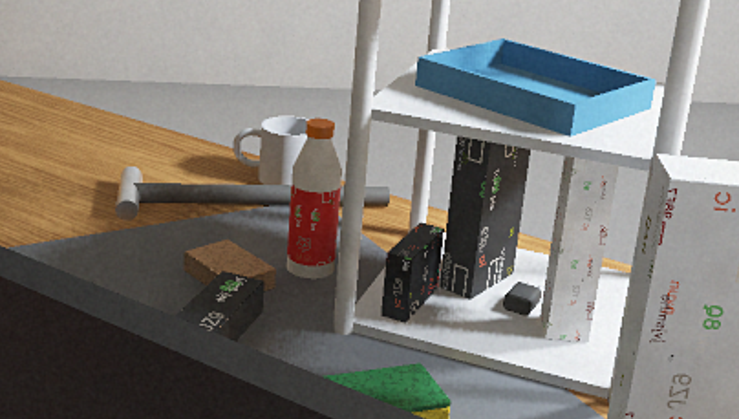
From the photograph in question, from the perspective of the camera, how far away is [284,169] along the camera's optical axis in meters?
1.356

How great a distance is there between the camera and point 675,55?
848 millimetres

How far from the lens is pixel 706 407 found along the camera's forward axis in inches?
33.32

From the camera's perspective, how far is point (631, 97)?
39.01 inches

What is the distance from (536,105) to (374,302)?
27.7 cm

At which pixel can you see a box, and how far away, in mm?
(229, 262), 1111 mm

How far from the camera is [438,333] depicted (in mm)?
1041

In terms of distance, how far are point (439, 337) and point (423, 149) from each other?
269mm

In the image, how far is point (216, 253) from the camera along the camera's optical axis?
112.8 centimetres

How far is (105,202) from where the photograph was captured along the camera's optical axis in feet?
4.209

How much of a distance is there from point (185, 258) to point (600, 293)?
44.6 centimetres

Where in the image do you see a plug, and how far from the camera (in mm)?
[522, 299], 1085 mm

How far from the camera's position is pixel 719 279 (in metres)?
0.803

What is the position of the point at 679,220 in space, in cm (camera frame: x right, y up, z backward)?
(22.5, -0.7, -78.6)

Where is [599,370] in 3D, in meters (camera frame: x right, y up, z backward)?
(0.212, -0.148, -1.008)
